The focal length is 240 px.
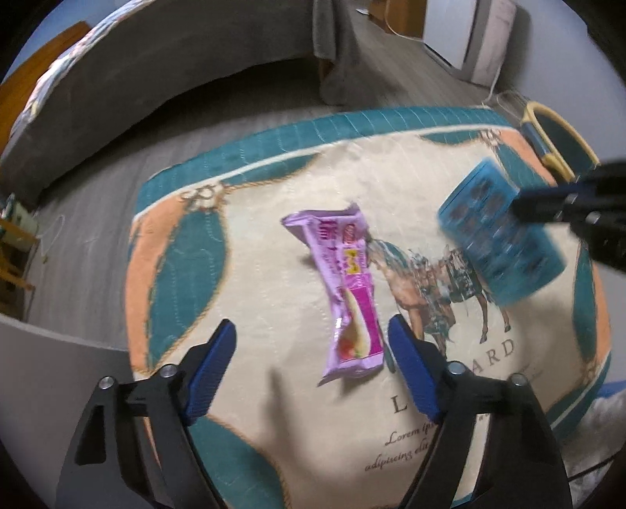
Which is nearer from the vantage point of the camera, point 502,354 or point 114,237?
point 502,354

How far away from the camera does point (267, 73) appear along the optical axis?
70.3 centimetres

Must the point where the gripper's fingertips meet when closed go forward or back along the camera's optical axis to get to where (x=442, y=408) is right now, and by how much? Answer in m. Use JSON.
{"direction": "back", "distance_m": 0.077}

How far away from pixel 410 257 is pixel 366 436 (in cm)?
13.3

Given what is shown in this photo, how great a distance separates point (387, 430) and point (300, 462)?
0.209ft

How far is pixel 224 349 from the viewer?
0.095 m

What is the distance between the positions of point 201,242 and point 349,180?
0.449 ft

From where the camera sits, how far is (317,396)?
0.460 feet

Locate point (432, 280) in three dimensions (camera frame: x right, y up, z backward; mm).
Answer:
(89, -17, -164)

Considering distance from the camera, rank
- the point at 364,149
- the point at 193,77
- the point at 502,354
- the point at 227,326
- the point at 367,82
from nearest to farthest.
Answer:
the point at 227,326 < the point at 502,354 < the point at 364,149 < the point at 193,77 < the point at 367,82

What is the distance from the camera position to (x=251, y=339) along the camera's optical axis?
15.8 centimetres

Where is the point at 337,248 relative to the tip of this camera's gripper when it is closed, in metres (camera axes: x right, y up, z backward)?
(0.016, 0.041, -0.028)

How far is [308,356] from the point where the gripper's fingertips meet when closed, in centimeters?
3.7

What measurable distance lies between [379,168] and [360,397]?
18.5cm

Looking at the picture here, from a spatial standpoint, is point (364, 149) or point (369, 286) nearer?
point (369, 286)

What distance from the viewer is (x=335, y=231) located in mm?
160

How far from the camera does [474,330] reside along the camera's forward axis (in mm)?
145

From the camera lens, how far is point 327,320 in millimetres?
160

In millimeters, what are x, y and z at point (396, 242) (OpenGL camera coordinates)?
(64, 13, -177)

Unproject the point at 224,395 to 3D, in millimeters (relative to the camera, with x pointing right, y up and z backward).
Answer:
(-63, -97, -142)

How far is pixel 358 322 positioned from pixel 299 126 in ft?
0.635

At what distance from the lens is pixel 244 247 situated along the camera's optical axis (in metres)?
0.184

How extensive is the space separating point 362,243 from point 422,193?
78mm

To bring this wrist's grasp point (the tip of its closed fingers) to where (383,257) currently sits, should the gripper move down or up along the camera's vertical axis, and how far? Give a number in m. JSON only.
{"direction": "up", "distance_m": 0.035}

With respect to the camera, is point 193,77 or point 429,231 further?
point 193,77

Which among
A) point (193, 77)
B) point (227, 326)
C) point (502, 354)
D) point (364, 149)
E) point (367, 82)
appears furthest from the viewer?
point (367, 82)

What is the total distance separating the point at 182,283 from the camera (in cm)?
17.5
